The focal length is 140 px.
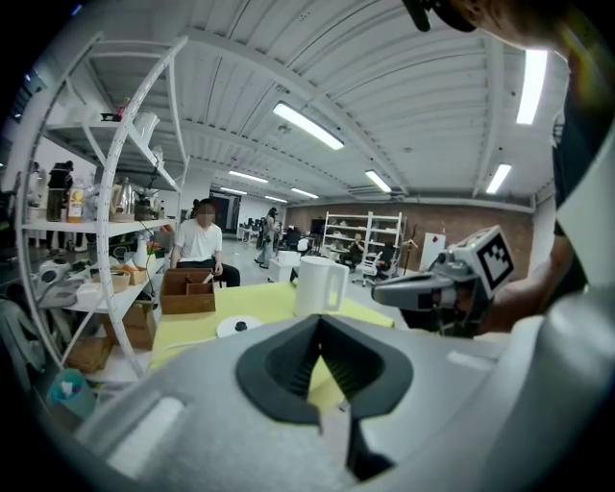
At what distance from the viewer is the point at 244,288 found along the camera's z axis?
0.679m

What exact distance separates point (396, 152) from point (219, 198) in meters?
5.866

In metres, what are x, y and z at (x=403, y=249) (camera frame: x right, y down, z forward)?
(2.736, 0.191, 4.058)

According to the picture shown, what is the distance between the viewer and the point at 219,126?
2067mm

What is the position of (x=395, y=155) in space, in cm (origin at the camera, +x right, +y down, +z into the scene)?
(164.6, -178.5, 245.0)

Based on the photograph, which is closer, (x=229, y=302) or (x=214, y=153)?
(x=229, y=302)

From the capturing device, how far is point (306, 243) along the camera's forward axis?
446.5 cm

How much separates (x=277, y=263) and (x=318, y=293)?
2088 mm

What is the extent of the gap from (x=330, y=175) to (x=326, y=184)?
817 mm

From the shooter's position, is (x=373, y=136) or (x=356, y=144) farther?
(x=356, y=144)

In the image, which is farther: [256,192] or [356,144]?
[256,192]

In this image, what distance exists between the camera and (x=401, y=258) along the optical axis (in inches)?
160.55

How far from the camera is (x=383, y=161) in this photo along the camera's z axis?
101.35 inches

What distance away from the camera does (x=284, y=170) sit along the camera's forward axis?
4.242 m

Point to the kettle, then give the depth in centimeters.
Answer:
(317,284), 49.7 centimeters

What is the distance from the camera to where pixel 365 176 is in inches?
149.94

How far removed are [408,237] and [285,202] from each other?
462.6 centimetres

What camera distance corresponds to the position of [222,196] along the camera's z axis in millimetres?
4968
